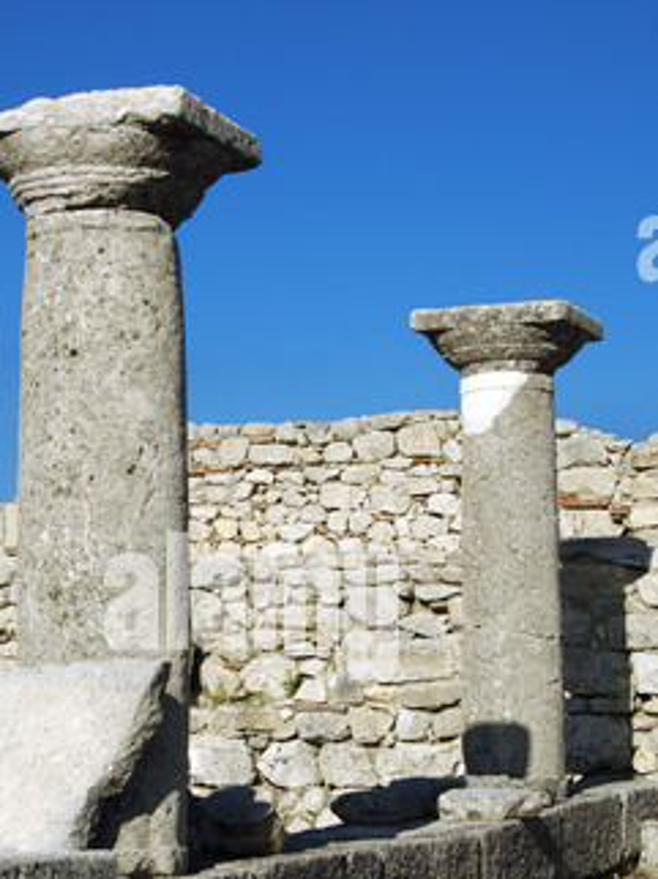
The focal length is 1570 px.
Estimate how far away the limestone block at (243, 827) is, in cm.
532.4
